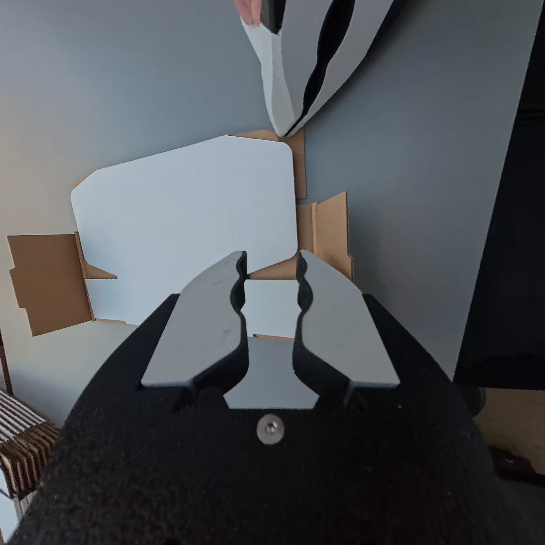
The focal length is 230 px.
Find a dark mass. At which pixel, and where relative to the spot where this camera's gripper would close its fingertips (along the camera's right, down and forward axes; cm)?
[507, 236], offset (16.4, -1.5, 1.6)

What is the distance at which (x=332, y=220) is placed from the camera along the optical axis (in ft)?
0.447

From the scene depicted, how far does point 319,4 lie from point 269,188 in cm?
8.9

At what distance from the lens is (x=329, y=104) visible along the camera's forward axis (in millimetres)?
144

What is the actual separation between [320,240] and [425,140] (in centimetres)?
8.0

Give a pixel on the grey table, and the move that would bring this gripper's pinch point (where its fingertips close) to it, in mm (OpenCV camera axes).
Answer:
(117, 88), offset (-136, -152, 59)

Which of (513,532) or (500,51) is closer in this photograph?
(513,532)

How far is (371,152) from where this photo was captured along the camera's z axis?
0.141 metres

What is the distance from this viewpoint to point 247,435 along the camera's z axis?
48mm

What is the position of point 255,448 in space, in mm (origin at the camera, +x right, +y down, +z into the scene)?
(-4, 35, 46)

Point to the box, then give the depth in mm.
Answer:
(182,224), 201 mm

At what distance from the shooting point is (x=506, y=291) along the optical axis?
16.8 centimetres

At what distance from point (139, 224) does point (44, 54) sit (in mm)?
198

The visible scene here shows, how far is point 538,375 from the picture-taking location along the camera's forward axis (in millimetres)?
200

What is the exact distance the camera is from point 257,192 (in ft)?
0.555

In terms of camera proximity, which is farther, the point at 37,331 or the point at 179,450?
the point at 37,331

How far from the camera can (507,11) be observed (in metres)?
0.110

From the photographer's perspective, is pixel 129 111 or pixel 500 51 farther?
pixel 129 111

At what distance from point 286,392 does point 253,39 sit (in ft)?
0.771

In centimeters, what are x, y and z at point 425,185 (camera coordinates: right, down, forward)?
(8.9, -5.1, 13.3)
